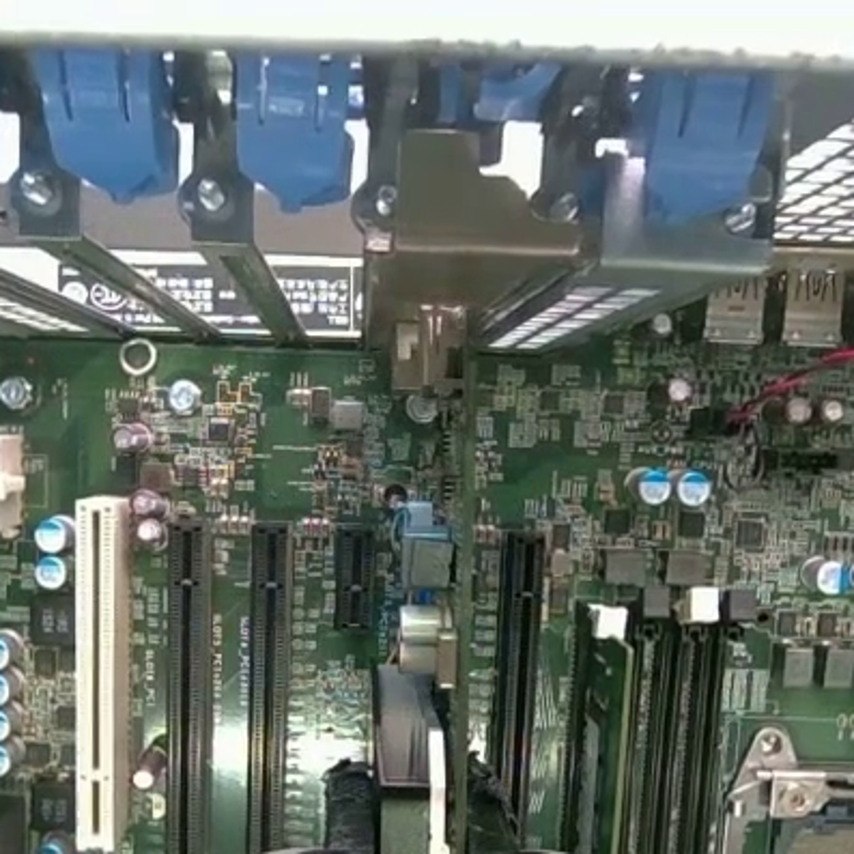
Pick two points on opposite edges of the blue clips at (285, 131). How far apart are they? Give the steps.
Actual size ≈ 1.1 cm
Edges: (237, 133), (344, 129)
Apparent size = √((344 − 237)² + (133 − 129)²) = 107 px
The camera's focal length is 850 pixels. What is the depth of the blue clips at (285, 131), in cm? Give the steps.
Distance from the camera = focal length × actual size ÷ apparent size = 850 × 1.1 ÷ 107 = 8.7 cm
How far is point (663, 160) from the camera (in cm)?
8.6
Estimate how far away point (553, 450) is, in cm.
20.8
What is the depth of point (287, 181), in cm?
8.9
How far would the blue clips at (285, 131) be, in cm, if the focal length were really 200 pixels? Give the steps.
Distance from the camera = focal length × actual size ÷ apparent size = 200 × 1.1 ÷ 107 = 2.1 cm
